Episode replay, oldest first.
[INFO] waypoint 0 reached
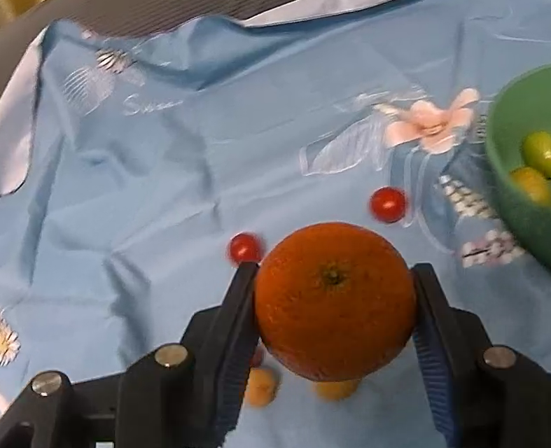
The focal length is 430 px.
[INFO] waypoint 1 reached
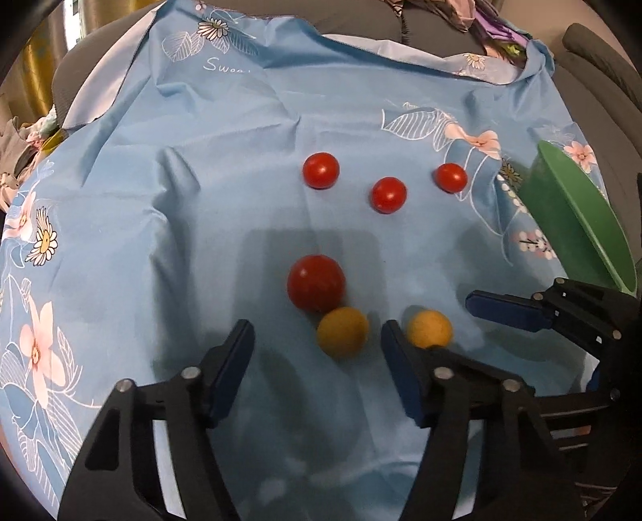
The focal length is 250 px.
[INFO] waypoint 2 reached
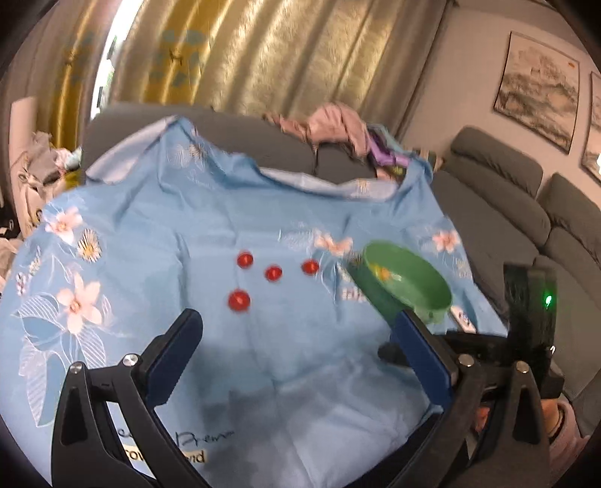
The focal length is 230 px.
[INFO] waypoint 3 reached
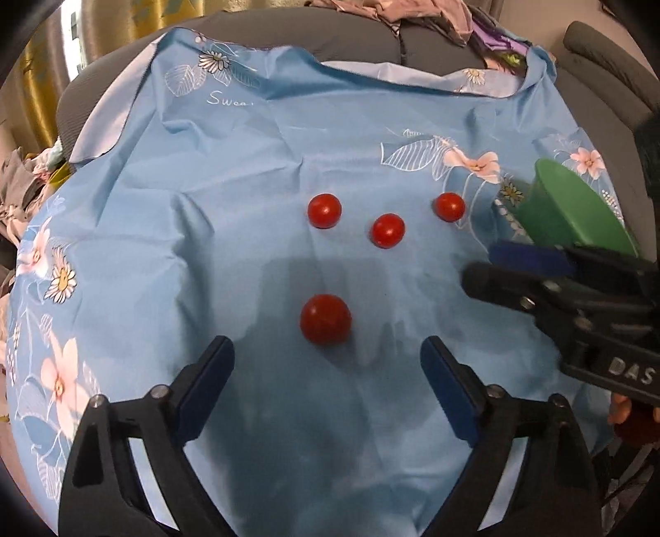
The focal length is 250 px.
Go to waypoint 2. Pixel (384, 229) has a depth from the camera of 750 mm.
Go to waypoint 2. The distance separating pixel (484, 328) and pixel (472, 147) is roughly 954 mm.
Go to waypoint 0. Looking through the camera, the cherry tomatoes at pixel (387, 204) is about 322 mm away.
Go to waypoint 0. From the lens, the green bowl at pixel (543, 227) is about 210 mm away.
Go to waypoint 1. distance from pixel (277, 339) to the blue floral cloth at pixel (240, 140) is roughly 150 mm
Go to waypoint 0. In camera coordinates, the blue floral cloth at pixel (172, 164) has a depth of 426 mm.
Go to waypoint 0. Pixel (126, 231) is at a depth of 388 mm.
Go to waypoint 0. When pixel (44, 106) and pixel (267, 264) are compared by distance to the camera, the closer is pixel (267, 264).
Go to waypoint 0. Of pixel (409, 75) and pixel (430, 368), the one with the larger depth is pixel (409, 75).
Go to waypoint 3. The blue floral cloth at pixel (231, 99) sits 344 mm from the camera.
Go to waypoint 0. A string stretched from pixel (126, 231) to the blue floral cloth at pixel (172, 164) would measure 85 mm.
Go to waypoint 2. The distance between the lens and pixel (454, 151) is 999 mm.
